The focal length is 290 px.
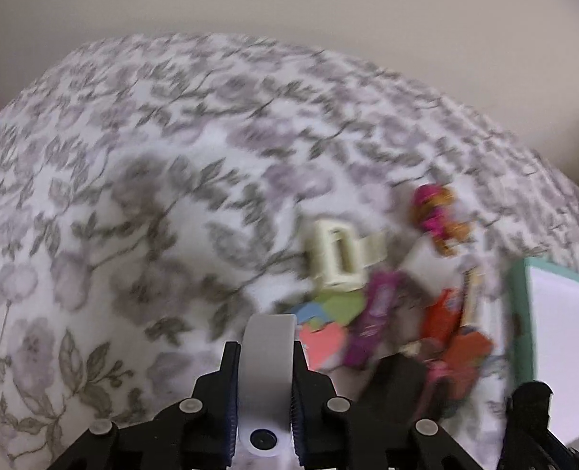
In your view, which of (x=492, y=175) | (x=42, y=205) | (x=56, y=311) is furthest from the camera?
(x=492, y=175)

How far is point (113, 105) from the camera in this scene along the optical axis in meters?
0.327

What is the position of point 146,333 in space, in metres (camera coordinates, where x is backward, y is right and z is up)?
(-0.189, -0.106, -0.071)

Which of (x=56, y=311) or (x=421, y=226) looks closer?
(x=56, y=311)

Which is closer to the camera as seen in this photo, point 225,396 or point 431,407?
point 225,396

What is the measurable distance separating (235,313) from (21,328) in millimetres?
204

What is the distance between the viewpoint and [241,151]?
290 millimetres

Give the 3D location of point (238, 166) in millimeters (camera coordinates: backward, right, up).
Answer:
(-278, -48, 68)

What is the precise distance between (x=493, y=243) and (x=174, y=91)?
0.437 metres

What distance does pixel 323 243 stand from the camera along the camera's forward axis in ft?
0.689

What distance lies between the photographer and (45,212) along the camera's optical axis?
0.232m

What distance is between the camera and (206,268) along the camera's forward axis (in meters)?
0.222

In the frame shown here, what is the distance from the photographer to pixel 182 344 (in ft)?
0.621

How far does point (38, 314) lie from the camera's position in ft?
0.589

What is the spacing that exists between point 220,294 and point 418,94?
1.402 ft

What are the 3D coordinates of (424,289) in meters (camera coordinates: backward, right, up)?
(-0.211, 0.107, -0.040)

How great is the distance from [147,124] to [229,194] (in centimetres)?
15.7

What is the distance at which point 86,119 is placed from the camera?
1.019 feet

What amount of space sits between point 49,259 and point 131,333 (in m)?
0.122

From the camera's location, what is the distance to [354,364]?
0.623 ft

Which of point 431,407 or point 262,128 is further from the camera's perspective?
point 262,128

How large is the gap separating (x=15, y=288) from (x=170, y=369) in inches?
7.41

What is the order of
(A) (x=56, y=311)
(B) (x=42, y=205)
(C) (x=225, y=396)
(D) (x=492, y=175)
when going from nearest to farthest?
(C) (x=225, y=396)
(A) (x=56, y=311)
(B) (x=42, y=205)
(D) (x=492, y=175)
